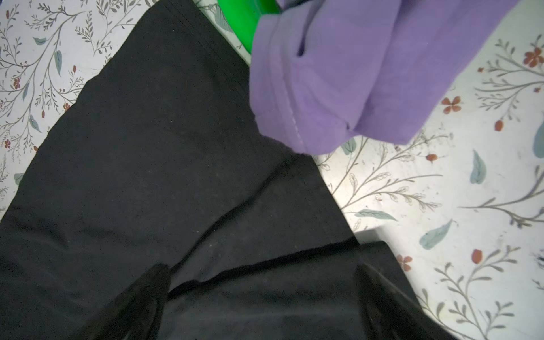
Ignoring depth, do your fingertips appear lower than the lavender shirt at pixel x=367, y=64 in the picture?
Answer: yep
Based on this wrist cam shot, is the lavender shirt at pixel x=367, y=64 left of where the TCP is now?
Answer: nope
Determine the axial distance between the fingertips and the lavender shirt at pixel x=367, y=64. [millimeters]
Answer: 16 mm
